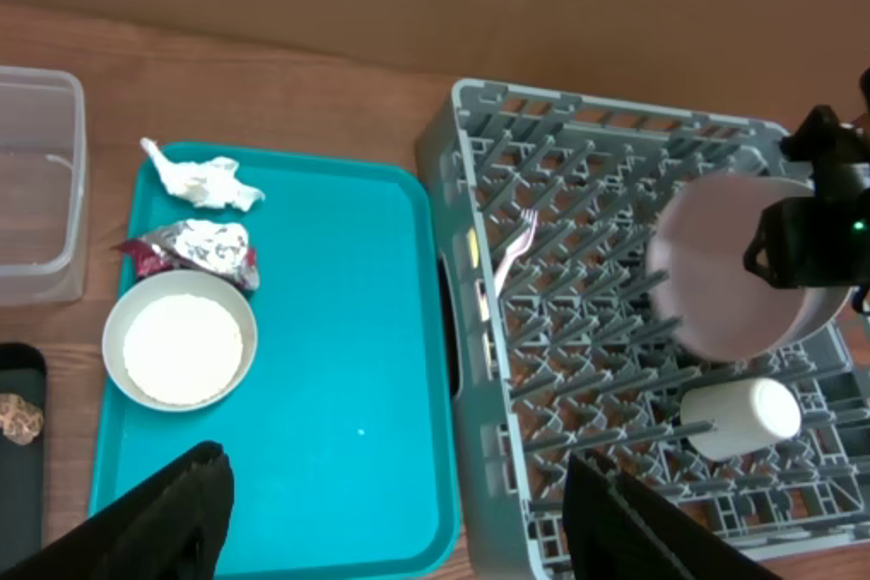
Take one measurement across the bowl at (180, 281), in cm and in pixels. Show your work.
Physical size ~ 12.0 cm
Edge pixels: (103, 341), (255, 341)
Apparent size = 255 - 103 = 152 px
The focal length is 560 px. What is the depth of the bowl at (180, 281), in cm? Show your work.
Depth = focal length * physical size / apparent size = 560 * 12.0 / 152 = 44.2 cm
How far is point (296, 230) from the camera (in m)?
0.57
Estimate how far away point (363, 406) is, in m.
0.52
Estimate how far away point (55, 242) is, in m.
0.50
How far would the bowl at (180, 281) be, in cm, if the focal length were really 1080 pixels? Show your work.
Depth = focal length * physical size / apparent size = 1080 * 12.0 / 152 = 85.3 cm
